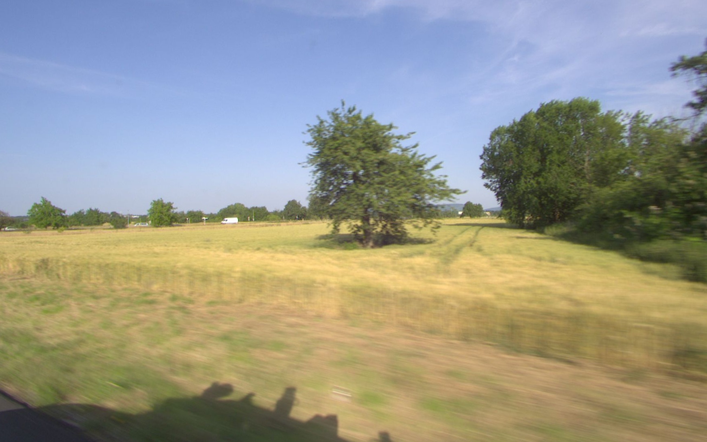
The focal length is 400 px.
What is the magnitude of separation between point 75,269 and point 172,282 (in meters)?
4.83

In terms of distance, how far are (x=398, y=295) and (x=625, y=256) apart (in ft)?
40.8

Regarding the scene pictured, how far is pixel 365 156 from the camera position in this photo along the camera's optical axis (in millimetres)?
22945

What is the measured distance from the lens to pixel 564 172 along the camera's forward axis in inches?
1840

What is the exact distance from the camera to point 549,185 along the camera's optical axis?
46.1m

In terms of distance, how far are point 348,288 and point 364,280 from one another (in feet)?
2.65

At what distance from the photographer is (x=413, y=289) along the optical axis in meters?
6.58

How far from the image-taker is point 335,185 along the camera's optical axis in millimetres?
27846

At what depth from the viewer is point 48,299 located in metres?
7.83

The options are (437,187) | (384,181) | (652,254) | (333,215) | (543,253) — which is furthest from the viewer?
(333,215)

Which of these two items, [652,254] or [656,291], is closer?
[656,291]

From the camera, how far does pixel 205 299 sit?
867 cm

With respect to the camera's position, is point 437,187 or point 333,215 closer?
point 437,187

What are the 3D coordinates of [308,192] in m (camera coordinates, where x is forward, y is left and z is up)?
(24.27, 2.76, 1.67)

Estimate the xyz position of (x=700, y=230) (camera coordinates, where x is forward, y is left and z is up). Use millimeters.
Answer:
(13372, -11527, -316)

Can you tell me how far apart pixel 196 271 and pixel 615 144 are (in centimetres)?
3843

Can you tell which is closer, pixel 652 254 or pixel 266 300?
pixel 266 300

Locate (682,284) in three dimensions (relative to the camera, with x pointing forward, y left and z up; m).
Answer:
(8.56, -7.02, -1.31)

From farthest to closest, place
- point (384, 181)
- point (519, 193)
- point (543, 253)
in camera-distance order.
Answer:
point (519, 193), point (384, 181), point (543, 253)

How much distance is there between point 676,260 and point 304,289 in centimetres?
1094

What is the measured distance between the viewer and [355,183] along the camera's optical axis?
941 inches

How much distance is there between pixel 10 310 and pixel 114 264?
4053 millimetres

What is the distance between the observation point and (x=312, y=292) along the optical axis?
302 inches
